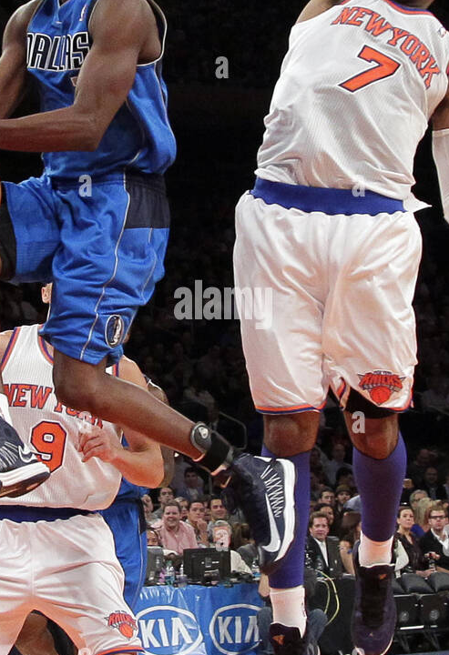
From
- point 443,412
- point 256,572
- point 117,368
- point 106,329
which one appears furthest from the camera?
point 443,412

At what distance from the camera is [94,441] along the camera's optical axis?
5.93 metres

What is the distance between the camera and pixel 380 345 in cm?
536

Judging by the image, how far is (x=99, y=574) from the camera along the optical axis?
5.93 metres

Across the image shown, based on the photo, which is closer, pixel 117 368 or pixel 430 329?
pixel 117 368

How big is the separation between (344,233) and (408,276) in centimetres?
31

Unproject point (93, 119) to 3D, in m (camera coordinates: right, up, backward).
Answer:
(-0.43, 0.69, -4.90)

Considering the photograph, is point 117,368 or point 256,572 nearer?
point 117,368

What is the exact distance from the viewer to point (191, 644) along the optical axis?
12978 millimetres

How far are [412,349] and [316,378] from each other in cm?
38

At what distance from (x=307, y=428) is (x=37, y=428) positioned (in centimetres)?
160

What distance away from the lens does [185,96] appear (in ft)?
75.9

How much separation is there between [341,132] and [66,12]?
1.09 meters

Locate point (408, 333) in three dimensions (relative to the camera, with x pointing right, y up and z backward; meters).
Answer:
(0.68, -0.02, -5.46)

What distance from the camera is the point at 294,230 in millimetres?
5369

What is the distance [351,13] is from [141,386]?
5.36 feet

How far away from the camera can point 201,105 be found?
76.5 ft

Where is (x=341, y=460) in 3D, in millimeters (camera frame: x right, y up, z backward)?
(1501, -1704, -18808)

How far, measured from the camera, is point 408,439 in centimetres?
2217

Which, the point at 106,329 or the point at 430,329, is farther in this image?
the point at 430,329

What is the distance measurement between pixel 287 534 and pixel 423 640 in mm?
10869

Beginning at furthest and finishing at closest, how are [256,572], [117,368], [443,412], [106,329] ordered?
1. [443,412]
2. [256,572]
3. [117,368]
4. [106,329]

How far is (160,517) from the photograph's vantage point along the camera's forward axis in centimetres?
1406
